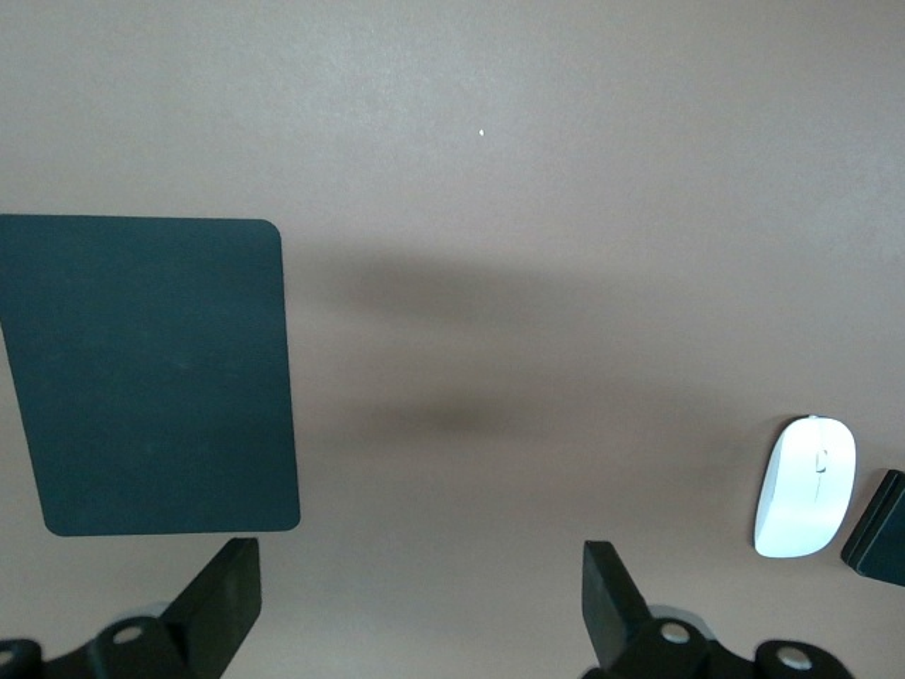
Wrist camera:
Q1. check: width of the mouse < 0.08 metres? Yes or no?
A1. Yes.

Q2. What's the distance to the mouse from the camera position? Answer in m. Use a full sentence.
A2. The image puts the mouse at a depth of 0.371 metres.

